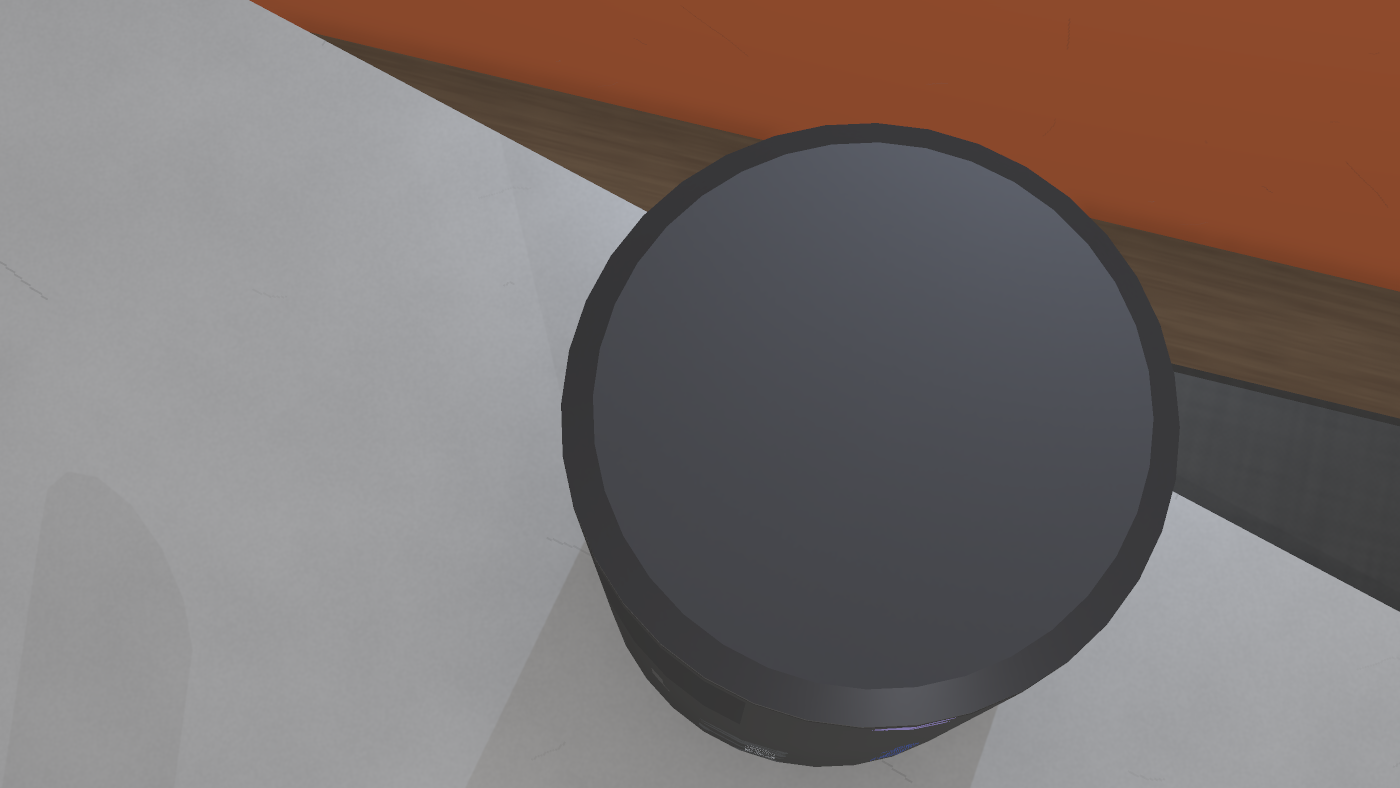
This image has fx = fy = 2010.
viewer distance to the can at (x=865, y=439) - 9 inches
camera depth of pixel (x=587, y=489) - 9 inches
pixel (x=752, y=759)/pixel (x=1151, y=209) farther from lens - pixel (x=1151, y=209)
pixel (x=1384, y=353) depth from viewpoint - 47 inches
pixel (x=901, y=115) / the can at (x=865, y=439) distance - 36 inches
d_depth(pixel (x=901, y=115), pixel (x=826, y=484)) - 35 inches
